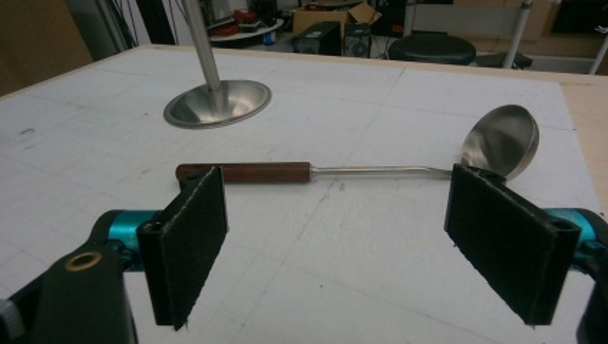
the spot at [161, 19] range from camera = 1.473 m
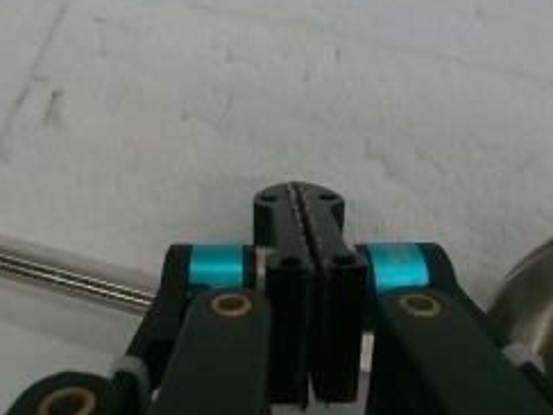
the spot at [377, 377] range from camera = 0.072 m
